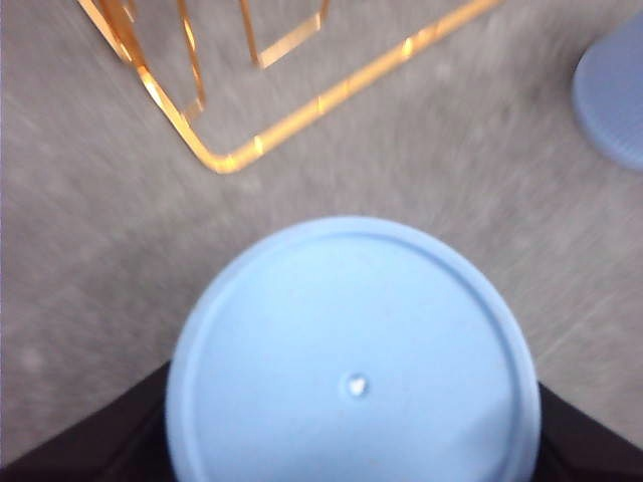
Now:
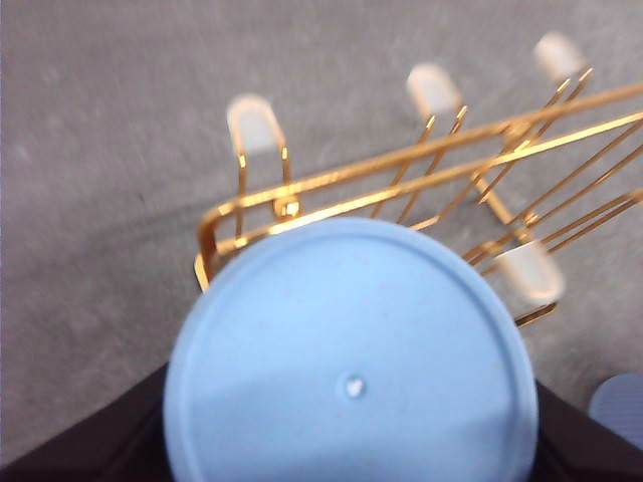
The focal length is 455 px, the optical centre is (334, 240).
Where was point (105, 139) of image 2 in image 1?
out of view
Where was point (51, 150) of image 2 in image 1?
out of view
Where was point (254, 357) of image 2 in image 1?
moved
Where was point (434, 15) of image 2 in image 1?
out of view
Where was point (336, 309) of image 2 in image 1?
moved
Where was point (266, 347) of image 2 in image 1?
moved
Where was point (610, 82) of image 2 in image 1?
out of view
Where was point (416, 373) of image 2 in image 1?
moved
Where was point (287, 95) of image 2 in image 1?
out of view
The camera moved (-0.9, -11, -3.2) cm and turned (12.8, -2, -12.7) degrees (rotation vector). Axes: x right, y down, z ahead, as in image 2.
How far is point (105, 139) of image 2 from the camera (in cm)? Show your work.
Match in image 1: out of view, so can't triangulate
Depth by eye: about 33.3 cm
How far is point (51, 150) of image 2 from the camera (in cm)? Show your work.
Match in image 1: out of view, so can't triangulate
Depth by eye: about 32.3 cm
